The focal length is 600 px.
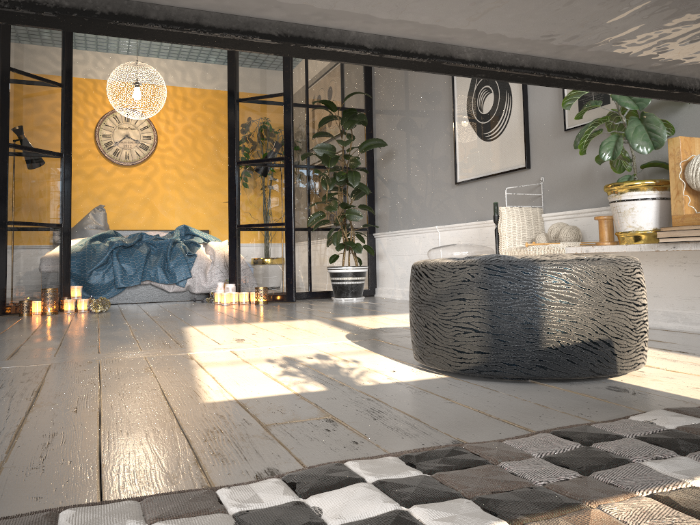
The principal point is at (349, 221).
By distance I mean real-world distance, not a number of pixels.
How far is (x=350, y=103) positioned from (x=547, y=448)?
502 centimetres

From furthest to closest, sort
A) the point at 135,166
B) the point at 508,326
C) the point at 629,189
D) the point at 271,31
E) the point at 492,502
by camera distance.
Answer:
the point at 135,166, the point at 629,189, the point at 508,326, the point at 492,502, the point at 271,31

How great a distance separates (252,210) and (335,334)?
2.58 m

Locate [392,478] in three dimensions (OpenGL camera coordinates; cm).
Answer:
(6, -38, -89)

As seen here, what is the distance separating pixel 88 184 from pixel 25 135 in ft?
9.78

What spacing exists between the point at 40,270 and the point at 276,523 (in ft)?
14.3

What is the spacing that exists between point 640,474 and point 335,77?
17.1 ft

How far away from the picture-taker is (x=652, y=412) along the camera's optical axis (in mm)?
1224

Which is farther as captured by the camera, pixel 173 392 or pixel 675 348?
pixel 675 348

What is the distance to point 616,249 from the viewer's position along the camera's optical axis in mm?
2717

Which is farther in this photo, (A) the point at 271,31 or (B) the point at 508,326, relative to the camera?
(B) the point at 508,326

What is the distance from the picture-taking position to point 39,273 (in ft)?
14.8

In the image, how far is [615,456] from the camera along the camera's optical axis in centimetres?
96

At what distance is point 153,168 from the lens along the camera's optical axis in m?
7.61

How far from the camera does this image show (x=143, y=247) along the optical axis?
5541mm

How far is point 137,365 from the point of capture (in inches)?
81.9

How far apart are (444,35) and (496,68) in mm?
41

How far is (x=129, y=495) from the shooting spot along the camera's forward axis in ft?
2.98

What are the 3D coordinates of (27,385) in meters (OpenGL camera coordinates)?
(-0.94, -0.48, -1.75)

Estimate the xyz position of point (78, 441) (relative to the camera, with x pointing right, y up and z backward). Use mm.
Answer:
(-534, -433, -1189)

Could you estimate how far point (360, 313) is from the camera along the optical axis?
12.8 feet

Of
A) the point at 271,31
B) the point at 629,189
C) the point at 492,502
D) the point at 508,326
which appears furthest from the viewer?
the point at 629,189

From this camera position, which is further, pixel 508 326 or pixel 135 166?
pixel 135 166
